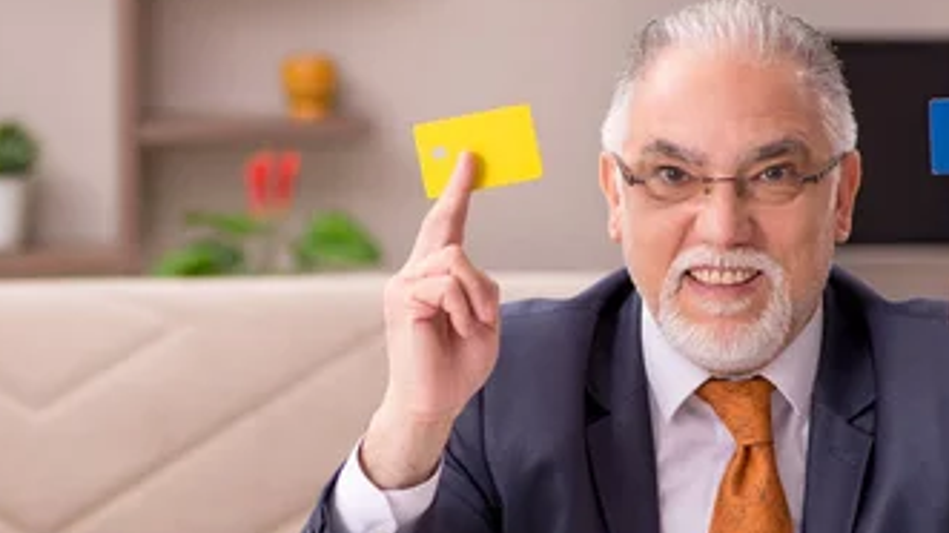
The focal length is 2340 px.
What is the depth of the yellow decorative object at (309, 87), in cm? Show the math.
Edges: (310, 52), (310, 121)
Actual size ≈ 16.1 cm
Apparent size = 121 − 52 = 69 px
Depth = focal length × actual size / apparent size = 2340 × 16.1 / 69 = 546.0 cm
